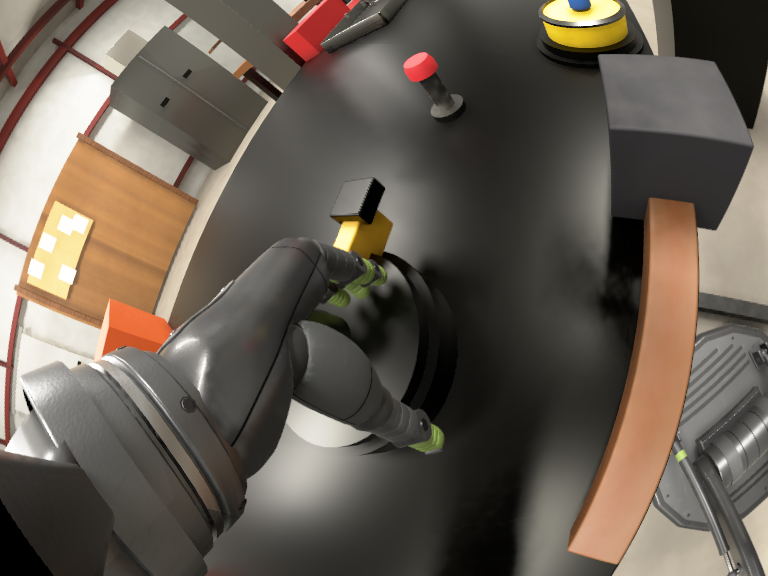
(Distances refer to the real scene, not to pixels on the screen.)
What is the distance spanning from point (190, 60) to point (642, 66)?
548.4cm

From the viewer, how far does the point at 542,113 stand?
25.4cm

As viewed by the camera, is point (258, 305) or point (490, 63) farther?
point (490, 63)

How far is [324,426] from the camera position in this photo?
0.717ft

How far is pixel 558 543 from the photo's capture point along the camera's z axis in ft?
0.433

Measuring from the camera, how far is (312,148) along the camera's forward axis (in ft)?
1.665

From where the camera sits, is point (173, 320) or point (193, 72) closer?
point (173, 320)

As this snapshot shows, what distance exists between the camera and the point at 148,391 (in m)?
0.051

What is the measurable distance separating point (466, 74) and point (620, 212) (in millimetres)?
295

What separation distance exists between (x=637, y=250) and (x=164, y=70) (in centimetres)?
538.6

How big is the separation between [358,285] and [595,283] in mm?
171

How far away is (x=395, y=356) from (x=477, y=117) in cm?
27.5

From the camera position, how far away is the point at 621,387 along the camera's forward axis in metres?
0.151

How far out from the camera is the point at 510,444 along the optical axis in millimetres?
182

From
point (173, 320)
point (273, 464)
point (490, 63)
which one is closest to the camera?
point (273, 464)

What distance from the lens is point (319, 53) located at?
0.814 meters

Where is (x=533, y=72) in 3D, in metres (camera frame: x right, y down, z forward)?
(0.177, -0.256, 0.277)

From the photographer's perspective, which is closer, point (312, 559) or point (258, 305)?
point (258, 305)

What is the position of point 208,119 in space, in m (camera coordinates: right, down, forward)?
(-2.660, -2.554, 3.712)

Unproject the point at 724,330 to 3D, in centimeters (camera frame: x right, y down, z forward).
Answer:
(82.9, 10.3, 42.2)

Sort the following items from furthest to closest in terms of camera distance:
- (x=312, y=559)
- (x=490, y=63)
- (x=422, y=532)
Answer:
(x=490, y=63) → (x=312, y=559) → (x=422, y=532)

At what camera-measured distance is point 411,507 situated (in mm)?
201

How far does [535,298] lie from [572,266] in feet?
0.122
